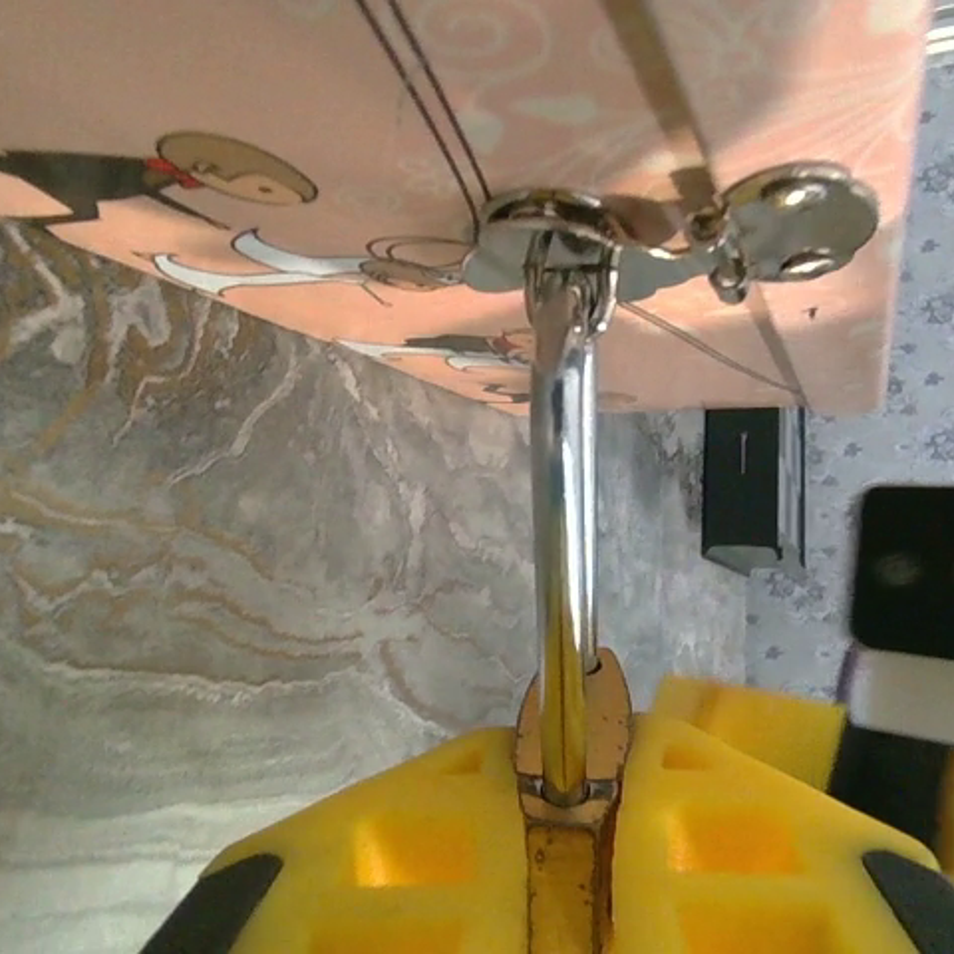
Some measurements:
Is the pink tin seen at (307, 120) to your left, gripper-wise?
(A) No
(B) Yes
B
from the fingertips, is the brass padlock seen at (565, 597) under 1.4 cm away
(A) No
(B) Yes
A
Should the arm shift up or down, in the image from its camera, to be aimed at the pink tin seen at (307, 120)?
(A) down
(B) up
B
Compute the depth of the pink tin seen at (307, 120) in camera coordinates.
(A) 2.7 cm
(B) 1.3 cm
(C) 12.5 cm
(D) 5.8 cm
D
